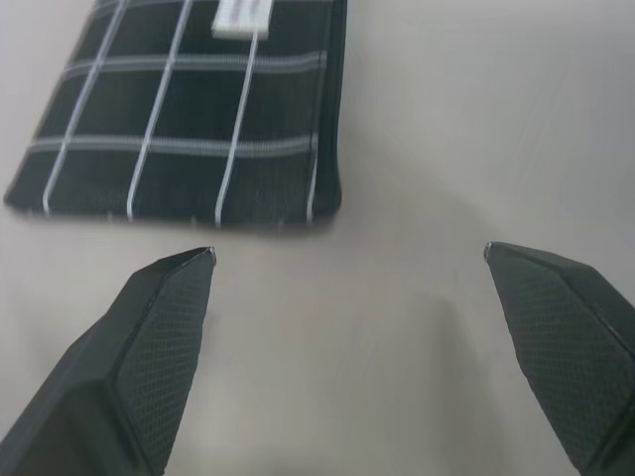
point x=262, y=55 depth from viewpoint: 16 centimetres.
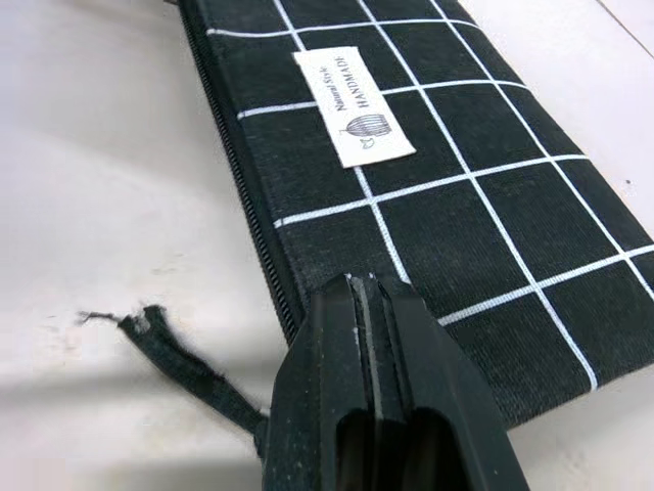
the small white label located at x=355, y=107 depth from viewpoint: 13 centimetres.
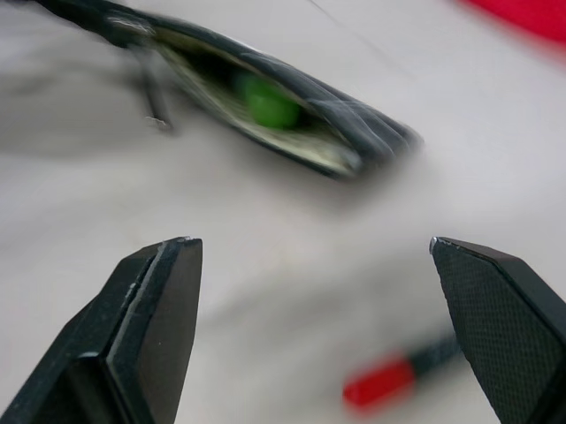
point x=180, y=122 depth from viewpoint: 22 centimetres.
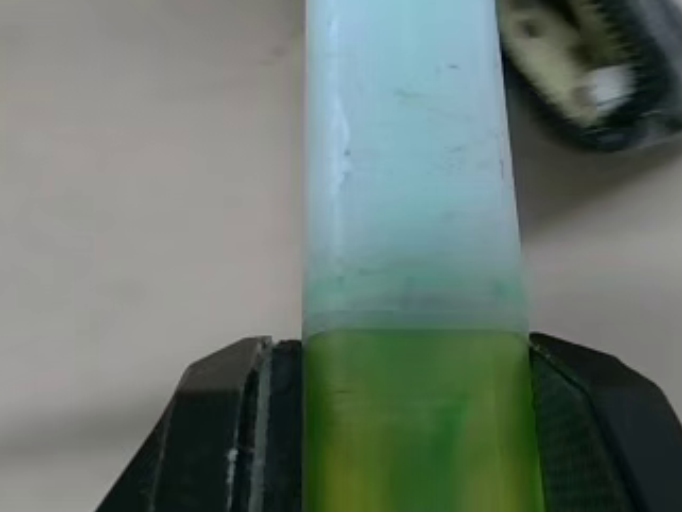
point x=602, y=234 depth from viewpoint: 20 centimetres.
